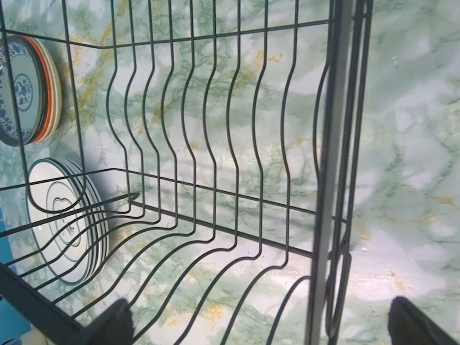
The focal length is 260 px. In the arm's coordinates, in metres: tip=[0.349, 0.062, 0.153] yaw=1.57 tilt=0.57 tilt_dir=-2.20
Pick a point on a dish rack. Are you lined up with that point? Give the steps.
Dish rack: at (278, 206)
Where the gripper would land: (334, 206)
Error right in the picture ~ -0.049 m
Error up in the picture ~ -0.006 m
Picture right, in the arm's axes = (cos(yaw), sin(yaw)) = (cos(1.57), sin(1.57)) = (0.001, 1.000)
Picture up, in the arm's axes = (-sin(yaw), cos(yaw)) = (-1.000, 0.001)
Move = error right * picture right + error up * picture up = -0.049 * (0.001, 1.000) + (-0.006) * (-1.000, 0.001) = (0.006, -0.049) m
Goal = tip + move = (0.349, 0.062) + (0.006, -0.049) = (0.355, 0.013) m
Distance to move = sqrt(0.006**2 + (-0.049)**2) = 0.049 m
Lined up (within 0.02 m)? 0.049 >= 0.02, so no
